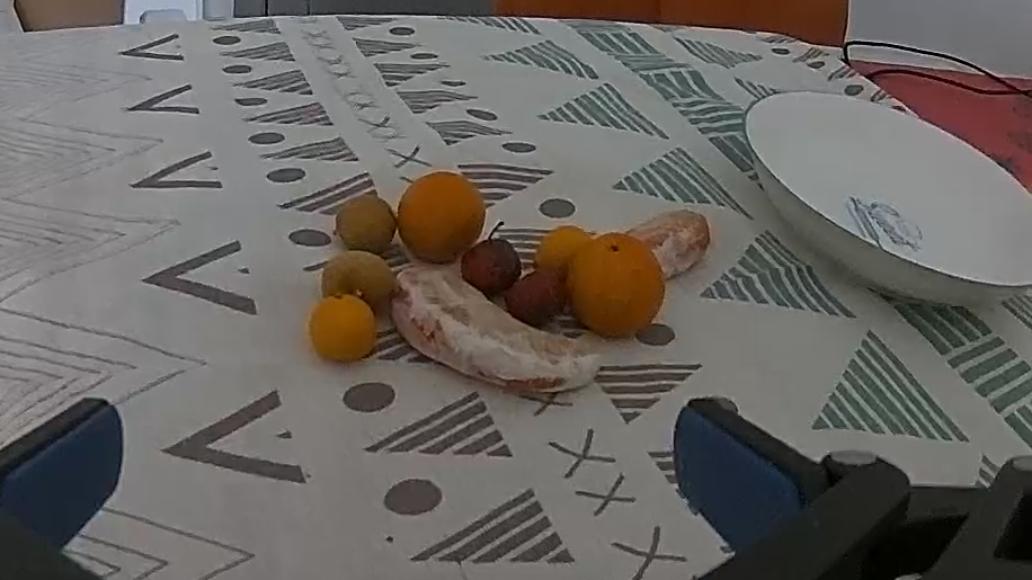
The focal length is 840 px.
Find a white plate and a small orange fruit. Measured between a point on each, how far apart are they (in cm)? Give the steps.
White plate: pixel (919, 214), depth ≈ 43.9 cm
Small orange fruit: pixel (620, 286), depth ≈ 32.2 cm
Difference in the image plane ≈ 22.9 cm
Depth difference = 43.9 - 32.2 = 11.7 cm
Total distance = √(difference in the image plane² + depth difference²) = √(22.9² + 11.7²) = 25.7 cm
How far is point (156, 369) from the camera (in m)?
0.290
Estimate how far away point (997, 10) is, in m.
0.917
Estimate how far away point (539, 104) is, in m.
0.509
